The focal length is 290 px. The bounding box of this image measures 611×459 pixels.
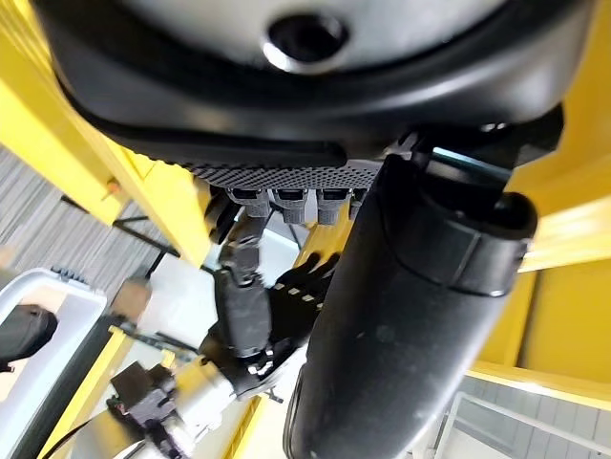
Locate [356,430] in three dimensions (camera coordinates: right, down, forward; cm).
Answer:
(1.1, 5.2, 8.2)

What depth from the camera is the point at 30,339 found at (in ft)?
2.426

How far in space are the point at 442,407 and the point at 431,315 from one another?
1.32 inches

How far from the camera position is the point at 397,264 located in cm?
6.0

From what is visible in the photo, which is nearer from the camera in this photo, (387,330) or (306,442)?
(387,330)

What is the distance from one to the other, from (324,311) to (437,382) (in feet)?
0.108

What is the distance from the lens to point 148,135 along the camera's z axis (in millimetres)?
59

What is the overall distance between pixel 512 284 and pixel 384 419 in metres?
0.047

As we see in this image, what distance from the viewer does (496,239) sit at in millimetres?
53

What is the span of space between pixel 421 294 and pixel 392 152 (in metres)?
0.031

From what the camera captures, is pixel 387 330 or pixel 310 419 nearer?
pixel 387 330

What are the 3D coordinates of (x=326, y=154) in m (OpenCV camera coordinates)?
(0.002, -0.020, 0.063)

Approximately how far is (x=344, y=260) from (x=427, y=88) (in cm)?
4.2

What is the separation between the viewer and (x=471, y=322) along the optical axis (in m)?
0.062

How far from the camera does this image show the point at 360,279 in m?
0.066

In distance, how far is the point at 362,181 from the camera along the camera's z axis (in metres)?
0.089

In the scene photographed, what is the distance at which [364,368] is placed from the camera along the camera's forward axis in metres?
0.072

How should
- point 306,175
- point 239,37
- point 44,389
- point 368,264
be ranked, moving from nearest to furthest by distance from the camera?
point 239,37
point 368,264
point 306,175
point 44,389

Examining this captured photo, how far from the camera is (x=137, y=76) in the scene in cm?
4.6

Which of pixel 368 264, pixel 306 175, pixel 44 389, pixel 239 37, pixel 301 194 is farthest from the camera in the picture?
pixel 44 389

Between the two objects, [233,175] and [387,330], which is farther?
[233,175]

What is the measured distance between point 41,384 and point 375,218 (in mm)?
1075

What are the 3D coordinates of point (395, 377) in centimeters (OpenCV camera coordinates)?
(1.9, 3.2, 7.0)
